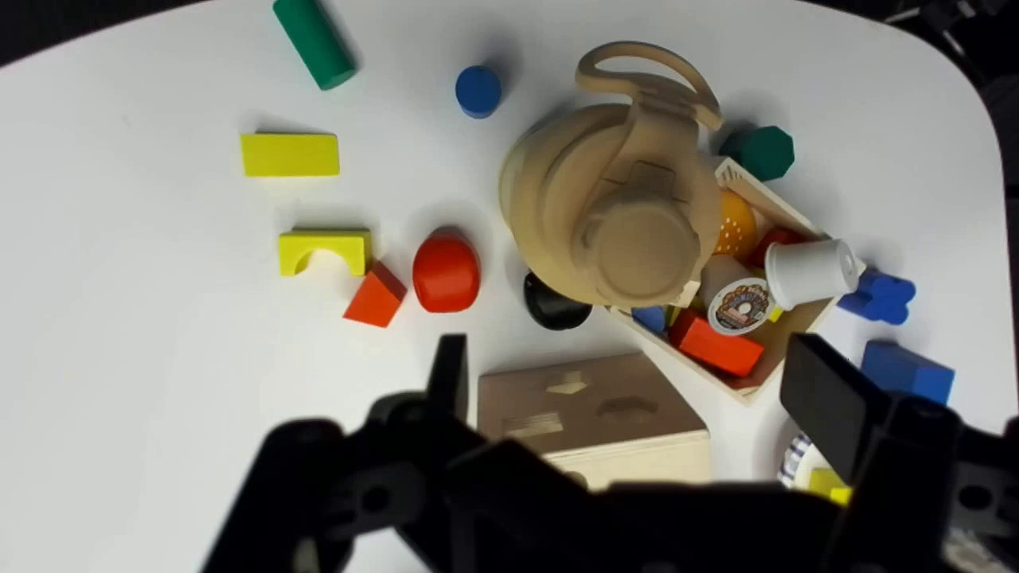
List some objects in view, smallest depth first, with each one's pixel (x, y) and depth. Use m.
1. beige kettle: [618, 204]; 0.195 m
2. blue block: [478, 88]; 0.370 m
3. wooden shape sorter box: [601, 422]; 0.376 m
4. white coffee pod: [797, 274]; 0.391 m
5. green cylinder block: [308, 29]; 0.391 m
6. white coffee pod: [737, 302]; 0.409 m
7. orange toy: [446, 270]; 0.410 m
8. yellow block: [263, 154]; 0.412 m
9. yellow block: [295, 247]; 0.419 m
10. orange toy: [380, 294]; 0.420 m
11. black round object: [549, 309]; 0.424 m
12. orange toy: [691, 334]; 0.427 m
13. blue block: [879, 296]; 0.436 m
14. red block: [777, 235]; 0.439 m
15. blue block: [653, 318]; 0.439 m
16. orange toy: [737, 238]; 0.440 m
17. blue block: [889, 366]; 0.461 m

